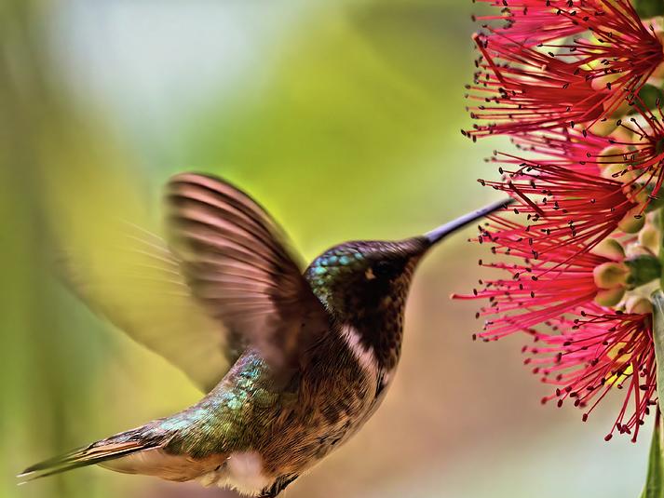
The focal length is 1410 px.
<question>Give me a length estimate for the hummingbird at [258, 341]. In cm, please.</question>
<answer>9</answer>
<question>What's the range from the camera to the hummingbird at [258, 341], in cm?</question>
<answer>22</answer>
